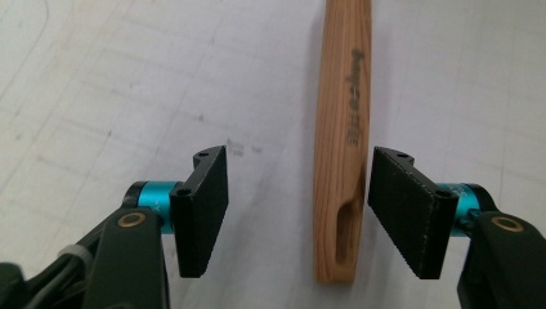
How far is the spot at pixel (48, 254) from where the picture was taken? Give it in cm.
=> Close to 10.7 centimetres.
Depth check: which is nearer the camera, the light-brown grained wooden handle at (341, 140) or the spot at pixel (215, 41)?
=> The light-brown grained wooden handle at (341, 140) is the nearer one.
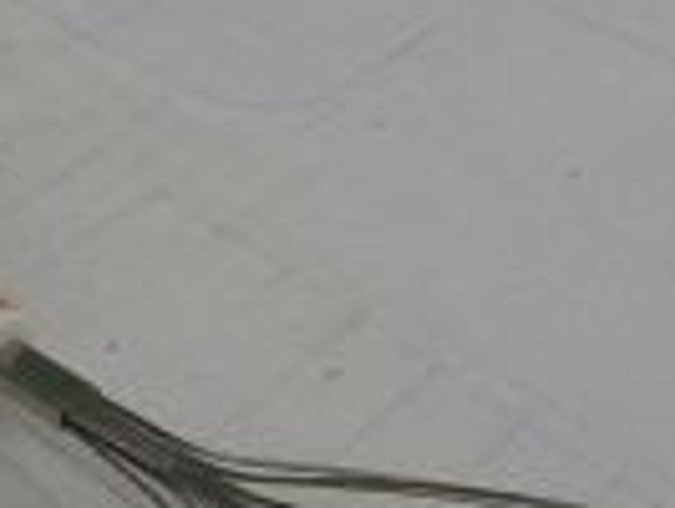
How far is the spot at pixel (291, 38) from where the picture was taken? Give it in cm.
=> Close to 31.0 centimetres.
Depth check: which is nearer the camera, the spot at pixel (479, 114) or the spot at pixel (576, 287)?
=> The spot at pixel (576, 287) is the nearer one.
